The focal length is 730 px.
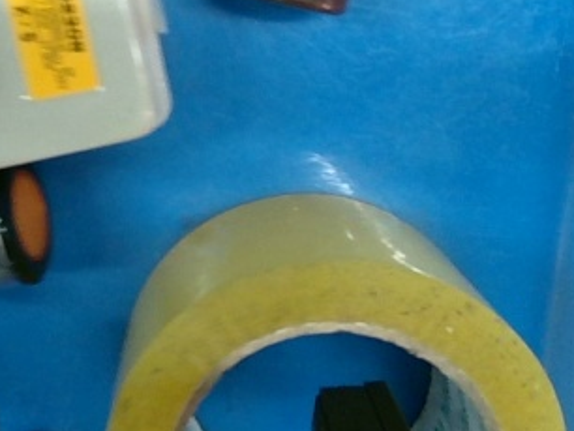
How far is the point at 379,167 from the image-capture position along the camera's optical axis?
0.673ft

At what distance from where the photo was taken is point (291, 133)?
19.9cm

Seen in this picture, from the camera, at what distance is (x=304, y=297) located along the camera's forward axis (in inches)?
6.49

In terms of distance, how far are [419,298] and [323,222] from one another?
0.032 metres

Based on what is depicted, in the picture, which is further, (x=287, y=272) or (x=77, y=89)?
(x=287, y=272)

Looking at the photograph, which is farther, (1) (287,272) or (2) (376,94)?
(2) (376,94)

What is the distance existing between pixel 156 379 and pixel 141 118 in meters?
0.061

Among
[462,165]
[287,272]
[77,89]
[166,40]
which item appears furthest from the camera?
[462,165]

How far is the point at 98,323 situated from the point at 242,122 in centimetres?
7.3

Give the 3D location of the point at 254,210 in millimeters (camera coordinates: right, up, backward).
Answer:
(-9, 2, -198)

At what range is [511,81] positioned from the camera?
0.201 metres

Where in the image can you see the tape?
(336, 377)

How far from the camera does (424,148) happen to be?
0.205m

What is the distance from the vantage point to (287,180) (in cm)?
20.3

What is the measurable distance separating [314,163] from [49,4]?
92 mm

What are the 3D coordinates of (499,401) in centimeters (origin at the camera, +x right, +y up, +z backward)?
(4.8, -4.2, -17.7)

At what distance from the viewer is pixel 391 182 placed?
20.7cm

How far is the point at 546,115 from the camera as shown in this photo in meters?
0.206
